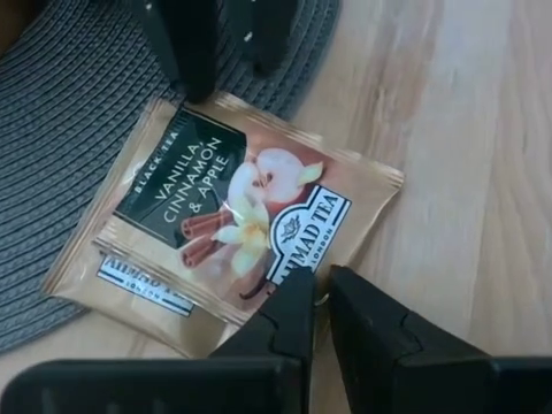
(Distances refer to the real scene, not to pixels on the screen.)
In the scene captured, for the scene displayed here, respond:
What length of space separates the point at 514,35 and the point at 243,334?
0.110m

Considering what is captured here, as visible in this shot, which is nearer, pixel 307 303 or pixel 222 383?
pixel 222 383

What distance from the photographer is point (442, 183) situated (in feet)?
0.301

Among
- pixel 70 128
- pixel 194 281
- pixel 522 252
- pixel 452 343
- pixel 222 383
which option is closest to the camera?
pixel 222 383

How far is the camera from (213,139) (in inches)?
4.60

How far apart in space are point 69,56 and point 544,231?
0.541 ft

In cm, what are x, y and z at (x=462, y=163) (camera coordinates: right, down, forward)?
(4.7, -1.1, 9.2)

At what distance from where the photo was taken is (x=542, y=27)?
103 millimetres

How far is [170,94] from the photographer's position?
0.124 metres

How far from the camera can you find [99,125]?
129mm

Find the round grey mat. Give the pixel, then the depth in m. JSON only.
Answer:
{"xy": [16, 173], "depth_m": 0.131}

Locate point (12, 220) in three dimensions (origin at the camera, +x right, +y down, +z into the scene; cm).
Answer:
(-8.8, 0.4, 12.4)

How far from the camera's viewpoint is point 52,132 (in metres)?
0.133

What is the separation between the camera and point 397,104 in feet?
0.351

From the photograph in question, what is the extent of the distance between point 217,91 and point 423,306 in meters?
0.088

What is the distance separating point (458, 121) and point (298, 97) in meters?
0.047

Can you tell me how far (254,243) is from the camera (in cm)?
10.1

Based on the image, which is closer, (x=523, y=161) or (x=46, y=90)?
(x=523, y=161)
